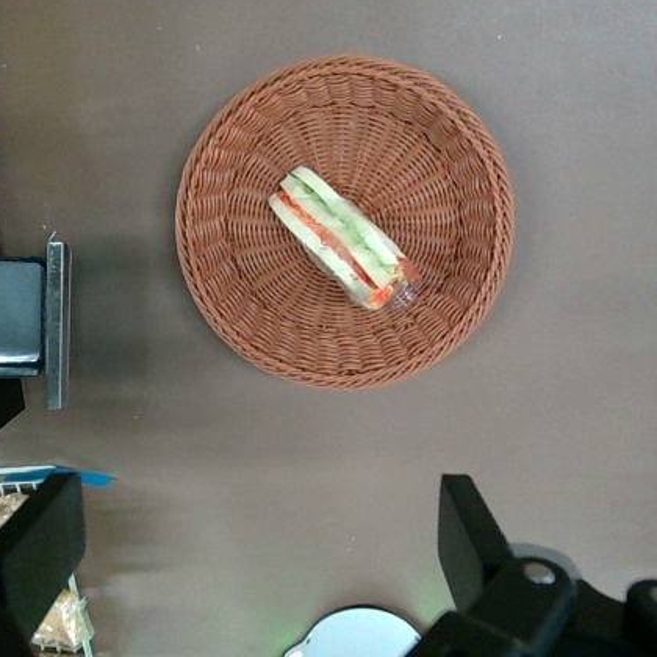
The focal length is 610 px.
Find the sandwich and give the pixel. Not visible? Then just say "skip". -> [341, 238]
